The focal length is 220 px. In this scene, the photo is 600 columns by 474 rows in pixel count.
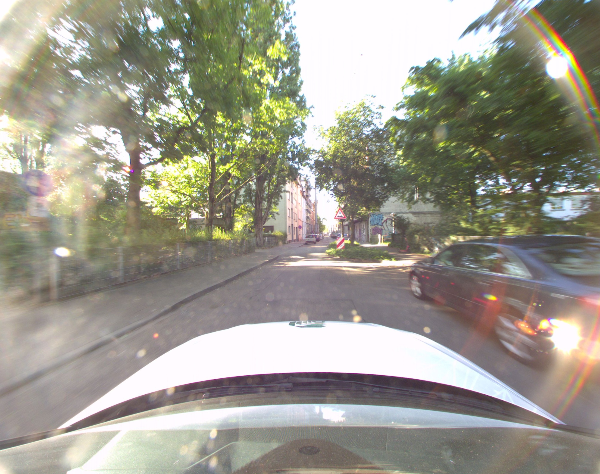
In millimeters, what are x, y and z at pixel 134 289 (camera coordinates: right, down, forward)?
(-4707, 1462, 6228)

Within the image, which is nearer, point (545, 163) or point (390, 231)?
point (545, 163)

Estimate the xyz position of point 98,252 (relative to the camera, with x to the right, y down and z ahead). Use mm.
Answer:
(-5350, 421, 5845)

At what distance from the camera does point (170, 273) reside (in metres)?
8.43

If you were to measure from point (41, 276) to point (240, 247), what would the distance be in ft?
36.0

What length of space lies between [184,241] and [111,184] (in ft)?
91.4

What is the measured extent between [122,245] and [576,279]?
32.1 ft

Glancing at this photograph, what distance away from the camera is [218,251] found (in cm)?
1256

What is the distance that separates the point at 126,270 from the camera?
22.3 ft

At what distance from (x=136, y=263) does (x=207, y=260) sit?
4733 millimetres

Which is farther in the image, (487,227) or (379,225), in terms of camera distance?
(379,225)

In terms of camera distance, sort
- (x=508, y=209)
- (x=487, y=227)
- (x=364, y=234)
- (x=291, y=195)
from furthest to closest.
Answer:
(x=291, y=195) > (x=364, y=234) > (x=487, y=227) > (x=508, y=209)

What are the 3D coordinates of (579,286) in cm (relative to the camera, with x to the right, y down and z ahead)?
(267, 49, 218)

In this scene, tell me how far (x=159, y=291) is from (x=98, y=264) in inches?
64.4

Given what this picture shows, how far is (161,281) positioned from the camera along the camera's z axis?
23.8 feet

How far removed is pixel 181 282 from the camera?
7190 mm

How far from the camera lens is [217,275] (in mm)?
8396

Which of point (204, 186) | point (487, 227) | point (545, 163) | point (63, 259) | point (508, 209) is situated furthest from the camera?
point (204, 186)

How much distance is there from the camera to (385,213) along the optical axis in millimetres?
30972

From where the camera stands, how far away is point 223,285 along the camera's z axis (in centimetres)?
735

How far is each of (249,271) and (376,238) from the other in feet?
70.6

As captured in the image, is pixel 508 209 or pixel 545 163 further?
pixel 508 209

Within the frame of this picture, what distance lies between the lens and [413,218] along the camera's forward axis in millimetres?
30606
